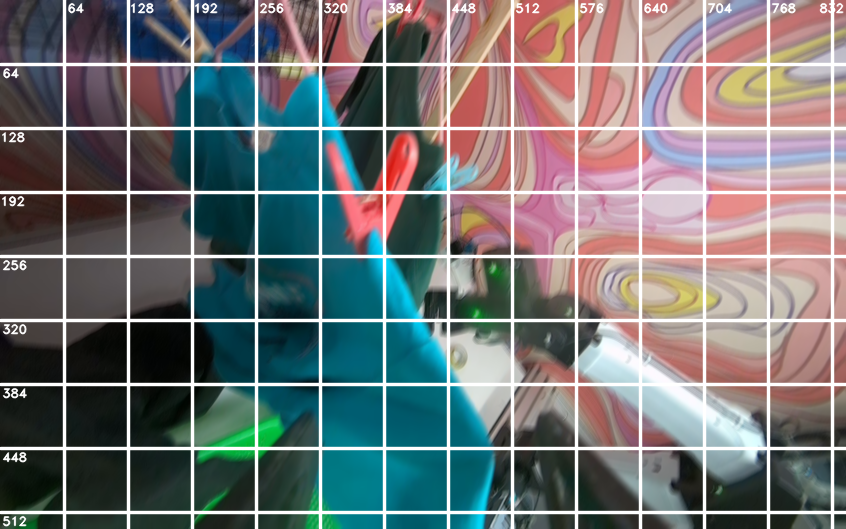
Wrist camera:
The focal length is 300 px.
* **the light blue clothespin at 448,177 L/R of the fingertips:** right
